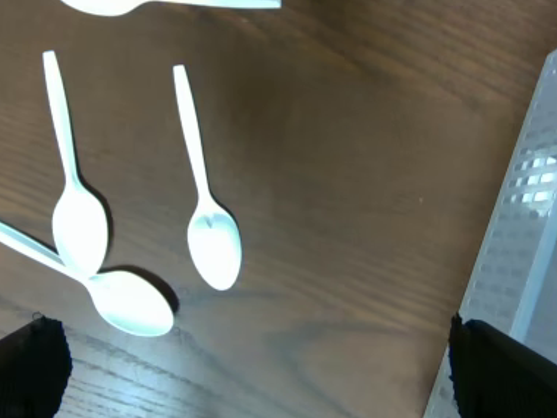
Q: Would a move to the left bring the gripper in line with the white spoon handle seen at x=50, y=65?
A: Yes
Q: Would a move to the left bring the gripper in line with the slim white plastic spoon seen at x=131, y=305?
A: Yes
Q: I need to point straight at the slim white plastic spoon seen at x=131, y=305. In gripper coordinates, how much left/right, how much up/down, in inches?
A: It's 3.5 inches to the left and 6.2 inches down in the gripper's frame.
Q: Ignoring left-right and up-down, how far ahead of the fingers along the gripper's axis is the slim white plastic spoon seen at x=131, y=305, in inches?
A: 7.5 inches ahead.
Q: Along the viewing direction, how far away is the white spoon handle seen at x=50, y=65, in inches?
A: It's roughly 13.9 inches from the lens.
